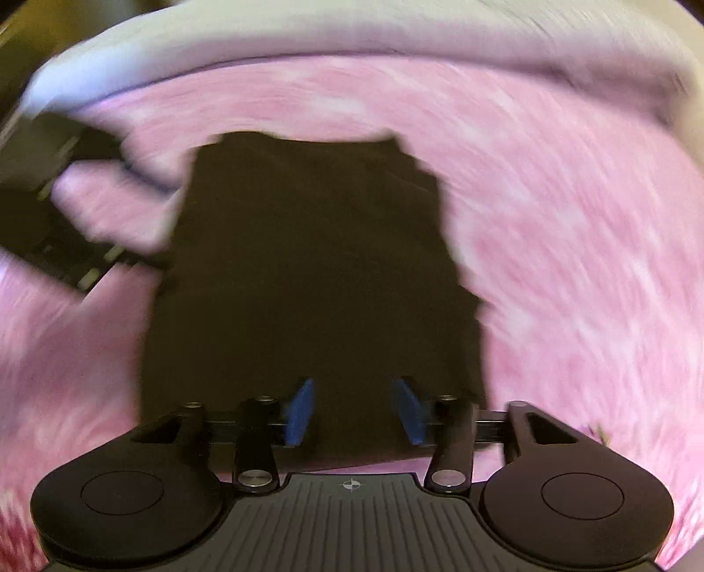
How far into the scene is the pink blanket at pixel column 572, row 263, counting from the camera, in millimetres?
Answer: The pink blanket at pixel column 572, row 263 sits about 248 millimetres away.
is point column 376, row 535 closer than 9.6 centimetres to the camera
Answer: yes
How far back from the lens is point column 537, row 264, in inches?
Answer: Close to 9.7 inches.
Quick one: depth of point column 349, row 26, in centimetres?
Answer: It's roughly 39.0 centimetres from the lens.
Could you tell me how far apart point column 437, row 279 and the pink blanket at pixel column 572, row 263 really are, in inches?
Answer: Best guess: 5.7 inches.
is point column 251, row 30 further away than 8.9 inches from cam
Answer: yes
